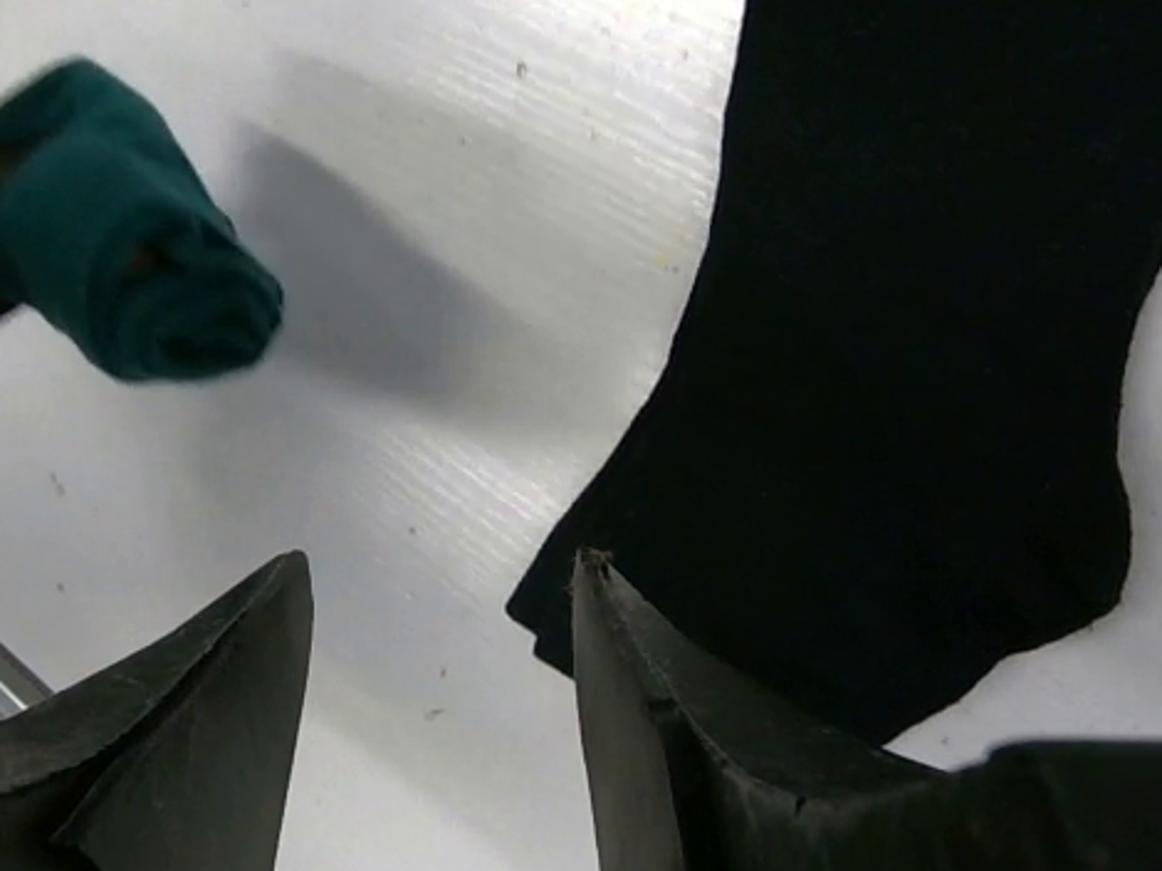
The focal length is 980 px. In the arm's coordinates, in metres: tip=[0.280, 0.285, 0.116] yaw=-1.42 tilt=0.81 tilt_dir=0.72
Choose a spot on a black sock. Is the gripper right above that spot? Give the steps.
Black sock: at (861, 488)
Spot straight below the gripper: (660, 457)
Error right in the picture ≈ 0.046 m
Error up in the picture ≈ -0.002 m
Picture right, in the arm's axes = (cos(yaw), sin(yaw)) = (cos(-1.42), sin(-1.42)) = (0.150, -0.989)
Picture up, in the arm's axes = (-sin(yaw), cos(yaw)) = (0.989, 0.150)
Move = error right × picture right + error up × picture up = 0.046 × (0.150, -0.989) + (-0.002) × (0.989, 0.150) = (0.005, -0.046) m
Goal = tip + move = (0.280, 0.285) + (0.005, -0.046) = (0.285, 0.239) m
Distance to move = √(0.005² + (-0.046)²) = 0.046 m
Lined up (within 0.02 m)? 0.046 ≥ 0.02, so no
